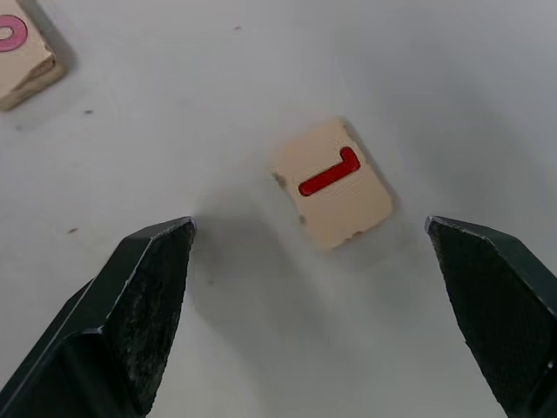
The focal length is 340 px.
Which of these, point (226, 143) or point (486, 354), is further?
point (226, 143)

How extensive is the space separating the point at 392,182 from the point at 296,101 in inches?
1.61

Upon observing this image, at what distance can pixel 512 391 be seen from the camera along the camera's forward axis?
66 mm

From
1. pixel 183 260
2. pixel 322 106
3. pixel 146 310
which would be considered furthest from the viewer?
pixel 322 106

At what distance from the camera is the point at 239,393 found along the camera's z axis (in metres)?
0.096

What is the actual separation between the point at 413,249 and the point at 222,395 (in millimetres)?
70

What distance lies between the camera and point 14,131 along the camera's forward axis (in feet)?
0.352

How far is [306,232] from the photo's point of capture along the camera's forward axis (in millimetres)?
106

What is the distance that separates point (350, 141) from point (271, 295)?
5.4 cm

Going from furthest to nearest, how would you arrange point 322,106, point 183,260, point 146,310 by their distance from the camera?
point 322,106 → point 183,260 → point 146,310

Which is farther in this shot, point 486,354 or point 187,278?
point 187,278

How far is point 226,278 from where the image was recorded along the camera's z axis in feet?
0.335

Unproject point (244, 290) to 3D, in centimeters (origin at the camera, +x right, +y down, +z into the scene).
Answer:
(-0.9, 2.4, 10.2)

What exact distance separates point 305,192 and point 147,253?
0.172 feet

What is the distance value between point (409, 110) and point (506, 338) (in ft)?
0.247

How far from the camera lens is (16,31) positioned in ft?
0.353

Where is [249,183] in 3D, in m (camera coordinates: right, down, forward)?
(-0.008, -0.008, 0.108)

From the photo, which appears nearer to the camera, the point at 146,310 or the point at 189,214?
the point at 146,310

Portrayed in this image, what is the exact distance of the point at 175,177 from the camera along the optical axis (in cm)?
10.7

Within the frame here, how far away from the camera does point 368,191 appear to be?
10.8cm

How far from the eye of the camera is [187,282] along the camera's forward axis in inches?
3.99

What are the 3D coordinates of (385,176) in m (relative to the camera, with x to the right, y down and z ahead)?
(0.036, -0.010, 0.110)

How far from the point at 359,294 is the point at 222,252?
4.3cm
